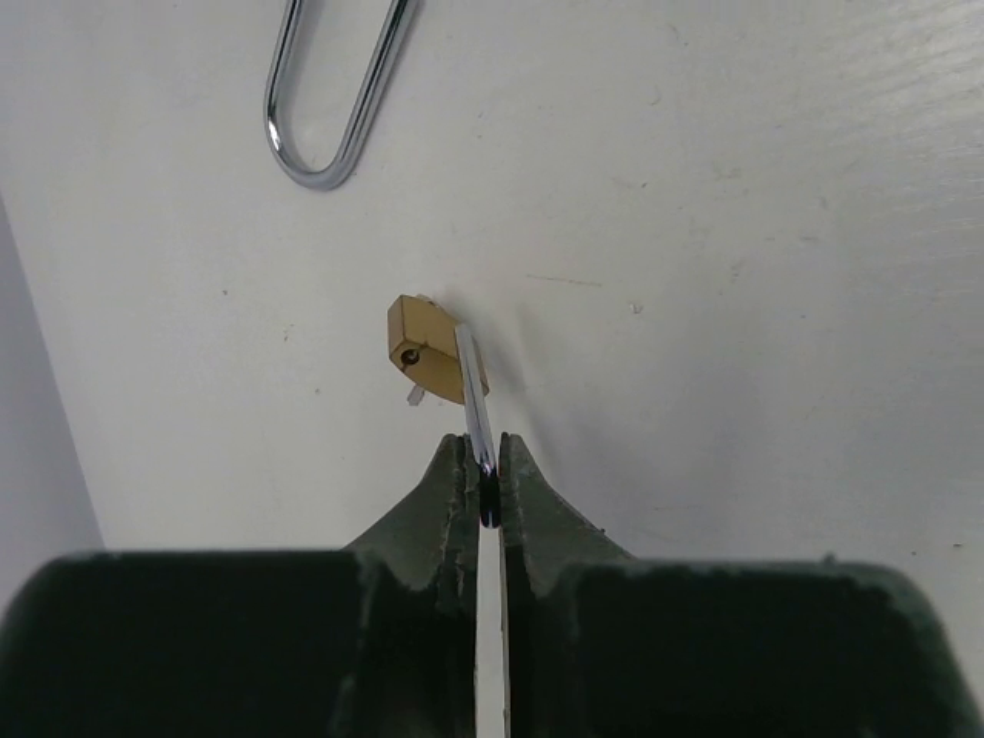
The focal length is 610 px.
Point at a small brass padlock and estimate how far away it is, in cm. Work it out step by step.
Location: (422, 326)
Edges: (390, 353), (457, 347)
Size in pixels = √((457 - 390)² + (353 - 347)²) = 67 px
Actual size ≈ 1.9 cm
Depth = focal length × actual size / size in pixels = 610 × 1.9 / 67 = 17.3 cm
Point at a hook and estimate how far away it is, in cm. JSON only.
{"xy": [335, 172], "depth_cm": 20.7}
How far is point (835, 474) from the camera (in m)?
0.139
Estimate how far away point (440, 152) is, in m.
0.183
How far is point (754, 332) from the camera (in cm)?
14.2
